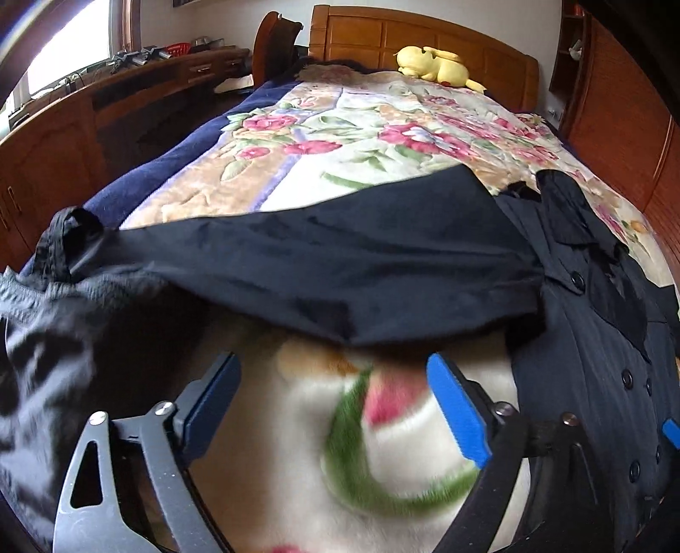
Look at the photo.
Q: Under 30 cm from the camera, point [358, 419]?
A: yes
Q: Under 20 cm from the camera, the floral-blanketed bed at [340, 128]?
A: no
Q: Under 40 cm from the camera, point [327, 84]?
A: no
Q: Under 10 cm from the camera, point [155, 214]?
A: no
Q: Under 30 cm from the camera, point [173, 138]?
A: no
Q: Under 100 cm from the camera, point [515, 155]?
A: yes
